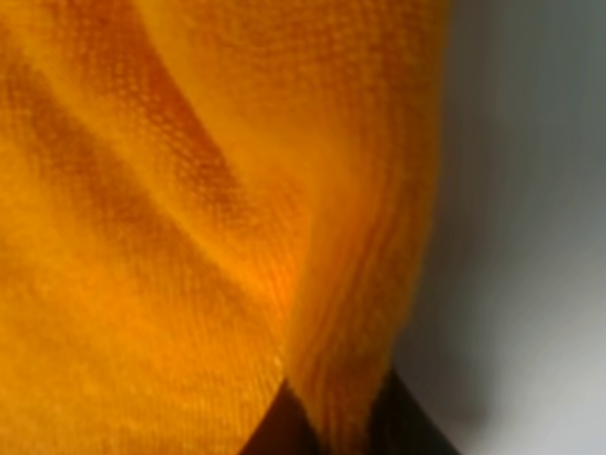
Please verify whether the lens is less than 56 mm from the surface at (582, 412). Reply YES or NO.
NO
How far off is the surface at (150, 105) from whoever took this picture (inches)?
3.9 in
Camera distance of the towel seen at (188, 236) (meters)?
0.109 m
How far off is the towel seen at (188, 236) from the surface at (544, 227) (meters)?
0.061 m
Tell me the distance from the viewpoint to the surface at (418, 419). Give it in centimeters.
9.2 cm
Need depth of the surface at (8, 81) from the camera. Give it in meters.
0.105 m
